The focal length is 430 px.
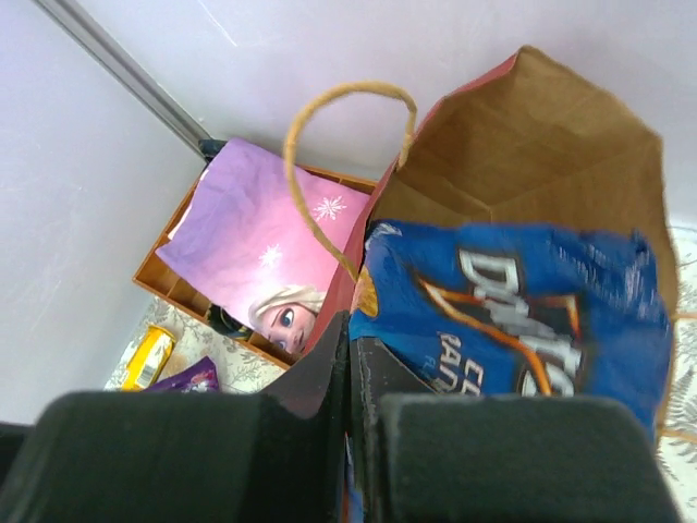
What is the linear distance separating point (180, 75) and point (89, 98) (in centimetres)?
12.9

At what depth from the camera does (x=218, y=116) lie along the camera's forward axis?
2.088ft

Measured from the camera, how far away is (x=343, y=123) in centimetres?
51.7

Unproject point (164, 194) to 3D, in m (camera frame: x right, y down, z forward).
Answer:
(-0.313, -0.120, 0.709)

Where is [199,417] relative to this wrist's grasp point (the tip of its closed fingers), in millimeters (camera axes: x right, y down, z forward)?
(-11, -7, -116)

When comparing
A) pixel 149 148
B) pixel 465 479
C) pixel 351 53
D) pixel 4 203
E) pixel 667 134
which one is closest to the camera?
pixel 465 479

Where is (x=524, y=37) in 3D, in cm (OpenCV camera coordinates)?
(12.9, -17.2, 31.7)

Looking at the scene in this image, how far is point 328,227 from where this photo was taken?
0.501 m

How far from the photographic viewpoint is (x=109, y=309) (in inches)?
26.59

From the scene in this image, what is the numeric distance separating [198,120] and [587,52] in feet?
1.849

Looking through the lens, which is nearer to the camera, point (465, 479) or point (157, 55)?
point (465, 479)

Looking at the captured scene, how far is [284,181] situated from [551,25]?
0.355 m

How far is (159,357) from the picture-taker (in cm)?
60.5

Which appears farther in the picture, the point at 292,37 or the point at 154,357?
the point at 154,357

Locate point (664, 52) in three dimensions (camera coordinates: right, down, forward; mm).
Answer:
(212, -145, 286)

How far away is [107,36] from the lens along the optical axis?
0.550 metres

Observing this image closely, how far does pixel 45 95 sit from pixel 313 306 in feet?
1.425

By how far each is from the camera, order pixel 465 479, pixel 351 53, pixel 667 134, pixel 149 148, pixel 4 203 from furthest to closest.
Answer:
1. pixel 149 148
2. pixel 4 203
3. pixel 351 53
4. pixel 667 134
5. pixel 465 479

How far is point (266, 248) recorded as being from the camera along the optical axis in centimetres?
52.1

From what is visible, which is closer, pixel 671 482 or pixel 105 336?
pixel 671 482

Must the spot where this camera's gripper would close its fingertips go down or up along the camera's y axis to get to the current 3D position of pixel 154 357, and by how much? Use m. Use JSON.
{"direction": "down", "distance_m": 0.112}

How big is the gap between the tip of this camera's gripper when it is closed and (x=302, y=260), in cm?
34.9

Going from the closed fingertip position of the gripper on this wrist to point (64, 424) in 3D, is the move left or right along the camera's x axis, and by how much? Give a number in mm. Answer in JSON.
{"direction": "left", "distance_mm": 22}

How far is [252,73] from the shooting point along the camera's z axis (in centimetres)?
49.9

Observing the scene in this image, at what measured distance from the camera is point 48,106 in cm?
53.8

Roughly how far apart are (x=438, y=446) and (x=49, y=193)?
0.681 metres

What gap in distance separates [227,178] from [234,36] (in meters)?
0.192
